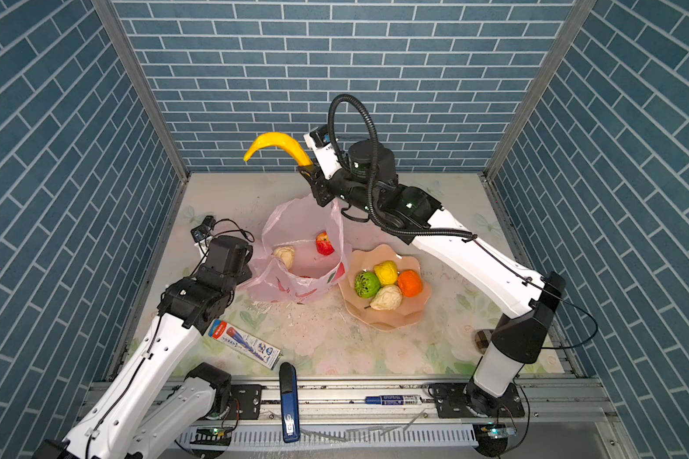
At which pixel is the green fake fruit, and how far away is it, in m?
(367, 285), 0.869 m
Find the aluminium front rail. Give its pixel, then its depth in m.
(388, 401), 0.744 m
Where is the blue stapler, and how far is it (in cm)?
(289, 407), 71.3 cm
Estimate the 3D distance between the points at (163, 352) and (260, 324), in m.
0.439
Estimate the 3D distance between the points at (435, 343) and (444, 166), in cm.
68.7
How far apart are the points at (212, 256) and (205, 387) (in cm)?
28.0
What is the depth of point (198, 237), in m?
0.637
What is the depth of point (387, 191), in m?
0.517
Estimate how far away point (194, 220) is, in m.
1.093
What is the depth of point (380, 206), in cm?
51.7
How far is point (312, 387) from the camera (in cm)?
78.4
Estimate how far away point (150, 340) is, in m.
0.459
